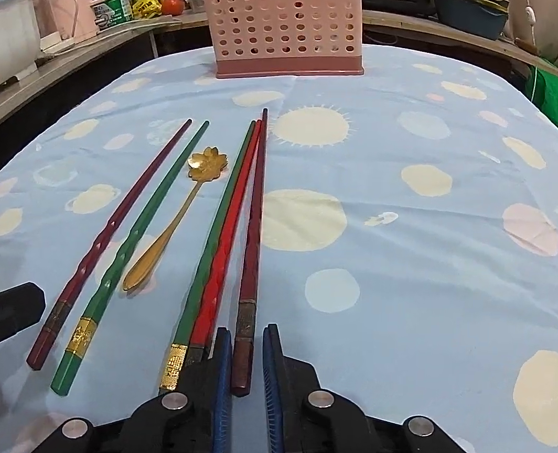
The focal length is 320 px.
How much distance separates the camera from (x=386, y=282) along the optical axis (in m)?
0.14

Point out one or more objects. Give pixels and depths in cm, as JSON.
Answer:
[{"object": "spoon", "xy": [175, 220], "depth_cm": 18.3}, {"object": "basket", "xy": [282, 21], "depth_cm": 32.1}, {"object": "red chopstick", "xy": [228, 231], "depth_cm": 16.9}, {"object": "dark maroon chopstick", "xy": [249, 252], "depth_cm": 15.7}]

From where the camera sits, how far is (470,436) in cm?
8.7

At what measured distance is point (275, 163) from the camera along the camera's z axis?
0.22 m

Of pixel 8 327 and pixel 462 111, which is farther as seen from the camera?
pixel 462 111

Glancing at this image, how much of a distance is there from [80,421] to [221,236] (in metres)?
0.12

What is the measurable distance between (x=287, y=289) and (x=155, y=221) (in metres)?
0.09

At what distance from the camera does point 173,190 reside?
0.20 m

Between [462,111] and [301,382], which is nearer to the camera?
[301,382]

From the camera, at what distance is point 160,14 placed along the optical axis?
0.86m

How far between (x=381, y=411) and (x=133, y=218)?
6.73 inches

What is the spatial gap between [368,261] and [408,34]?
78.0cm

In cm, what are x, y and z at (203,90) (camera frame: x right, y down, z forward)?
(-8.2, -15.7, 34.0)

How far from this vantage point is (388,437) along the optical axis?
0.07m

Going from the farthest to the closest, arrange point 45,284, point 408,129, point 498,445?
point 408,129 > point 45,284 > point 498,445

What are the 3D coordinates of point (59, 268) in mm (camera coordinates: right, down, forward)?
(-130, 22, 160)

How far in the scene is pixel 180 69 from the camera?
1.435 ft

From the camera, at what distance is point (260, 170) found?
20.9 centimetres
